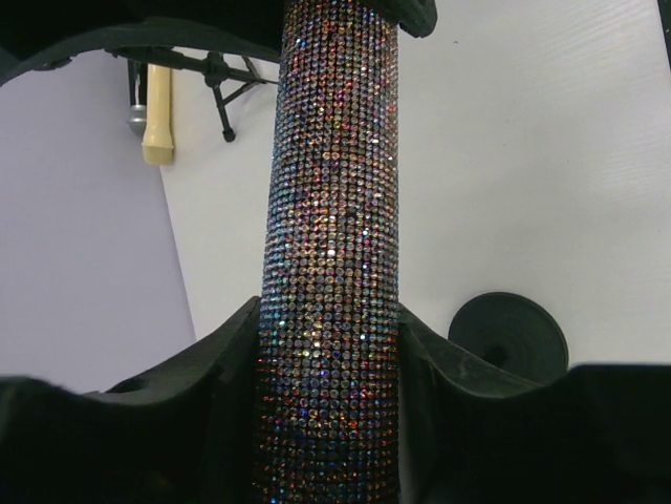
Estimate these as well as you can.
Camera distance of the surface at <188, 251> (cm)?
It's about 71.7 cm away.
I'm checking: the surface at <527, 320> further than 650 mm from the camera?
No.
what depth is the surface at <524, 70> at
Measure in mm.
353 mm from the camera.
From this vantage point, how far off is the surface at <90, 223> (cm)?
About 63.7 cm.
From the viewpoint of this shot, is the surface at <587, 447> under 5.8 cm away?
Yes.
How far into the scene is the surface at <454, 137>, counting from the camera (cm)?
The surface at <454, 137> sits about 39.9 cm away.
